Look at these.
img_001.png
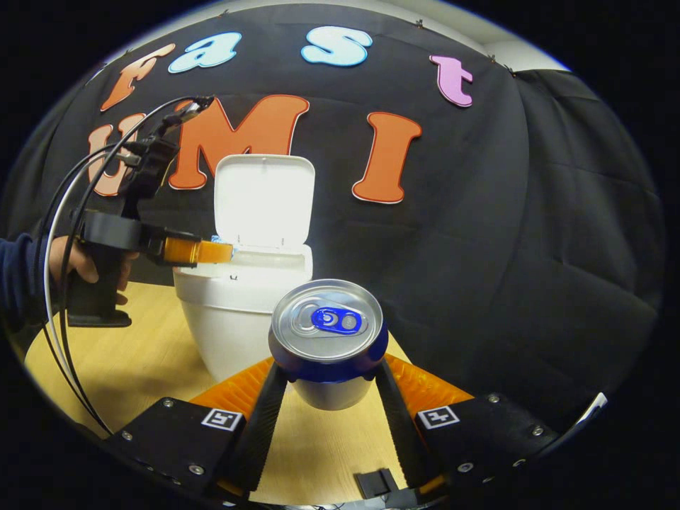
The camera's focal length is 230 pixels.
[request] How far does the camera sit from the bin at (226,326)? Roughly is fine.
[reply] 261 millimetres
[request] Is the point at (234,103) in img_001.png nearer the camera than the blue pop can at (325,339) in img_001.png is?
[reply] nope
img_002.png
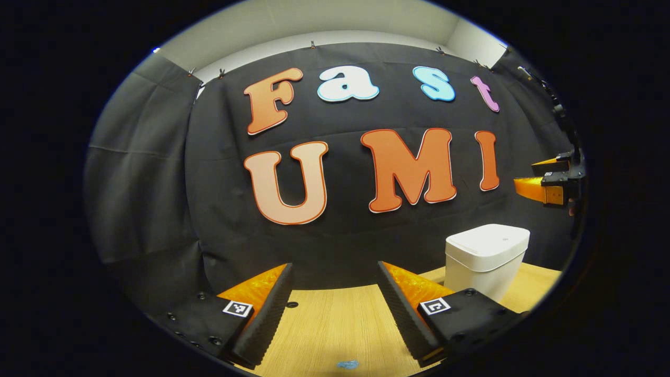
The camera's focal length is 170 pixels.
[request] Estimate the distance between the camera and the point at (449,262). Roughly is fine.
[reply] 332 millimetres
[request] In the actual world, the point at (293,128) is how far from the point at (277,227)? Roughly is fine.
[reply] 421 millimetres
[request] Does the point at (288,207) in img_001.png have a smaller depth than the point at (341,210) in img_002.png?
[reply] yep
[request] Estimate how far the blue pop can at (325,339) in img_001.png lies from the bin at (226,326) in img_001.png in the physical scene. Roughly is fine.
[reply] 226 millimetres
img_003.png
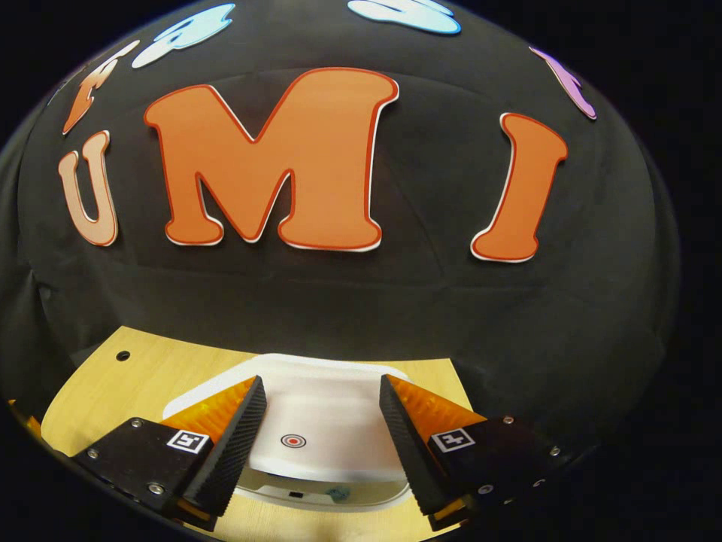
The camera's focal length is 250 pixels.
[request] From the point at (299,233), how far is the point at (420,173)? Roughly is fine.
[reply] 183 millimetres
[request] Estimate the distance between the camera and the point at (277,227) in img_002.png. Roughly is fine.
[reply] 595 millimetres
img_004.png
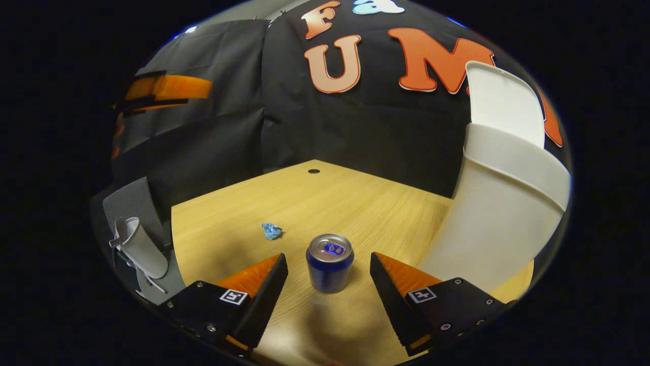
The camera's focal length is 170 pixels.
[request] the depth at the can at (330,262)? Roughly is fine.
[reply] 166 millimetres
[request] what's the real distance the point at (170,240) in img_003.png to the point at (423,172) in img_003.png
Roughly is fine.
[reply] 406 millimetres
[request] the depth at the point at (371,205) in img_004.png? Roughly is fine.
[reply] 450 millimetres
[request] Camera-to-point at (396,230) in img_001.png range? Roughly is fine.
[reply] 670 millimetres
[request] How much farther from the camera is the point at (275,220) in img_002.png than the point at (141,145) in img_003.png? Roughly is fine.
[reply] 393 millimetres
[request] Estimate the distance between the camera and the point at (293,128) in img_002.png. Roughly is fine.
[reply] 562 millimetres
